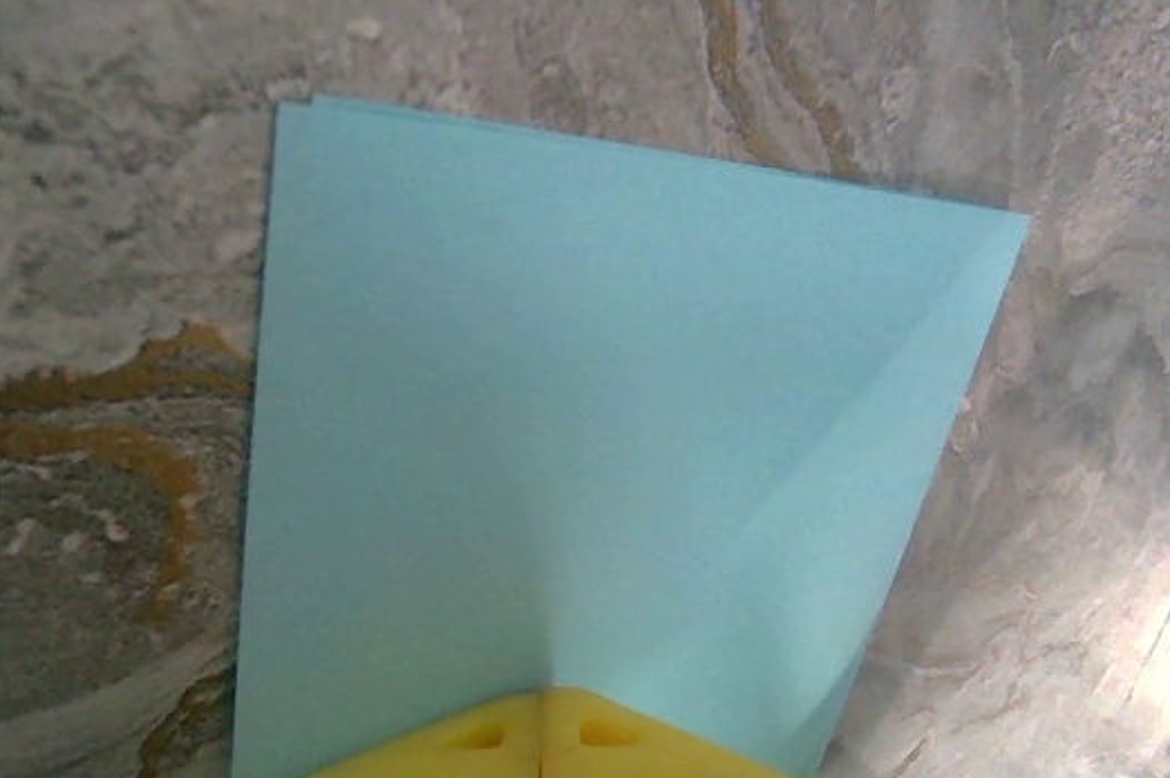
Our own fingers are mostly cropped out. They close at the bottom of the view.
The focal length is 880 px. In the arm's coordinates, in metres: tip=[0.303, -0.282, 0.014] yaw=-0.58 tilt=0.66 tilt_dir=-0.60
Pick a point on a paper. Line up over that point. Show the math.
Paper: pixel (576, 412)
Going straight down, the gripper lands at: (527, 737)
Offset right in the picture: about 0.004 m
Offset up in the picture: about 0.038 m
Picture right, in the arm's axes = (cos(yaw), sin(yaw)) = (cos(-0.58), sin(-0.58)) = (0.836, -0.548)
Picture up, in the arm's axes = (-sin(yaw), cos(yaw)) = (0.548, 0.836)
Move = offset right * picture right + offset up * picture up = 0.004 * (0.836, -0.548) + 0.038 * (0.548, 0.836) = (0.024, 0.030) m
Goal = tip + move = (0.303, -0.282) + (0.024, 0.030) = (0.327, -0.252) m
Distance to move = sqrt(0.024^2 + 0.030^2) = 0.038 m
Lined up before the move (within 0.02 m)? 0.038 >= 0.02, so no
